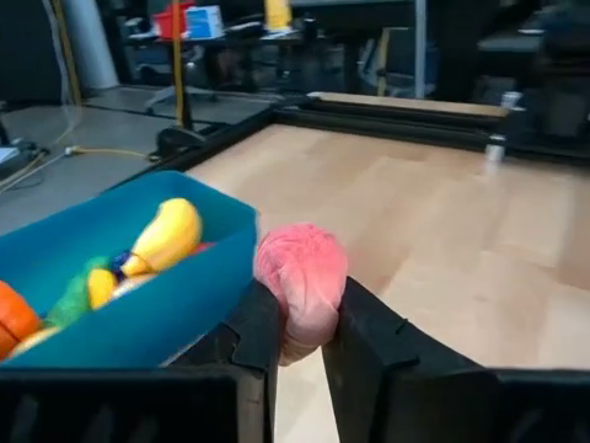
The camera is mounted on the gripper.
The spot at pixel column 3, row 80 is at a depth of 3.53 m.
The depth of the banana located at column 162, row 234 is 0.26 m.
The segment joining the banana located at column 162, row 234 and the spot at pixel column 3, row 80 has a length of 4.44 m.
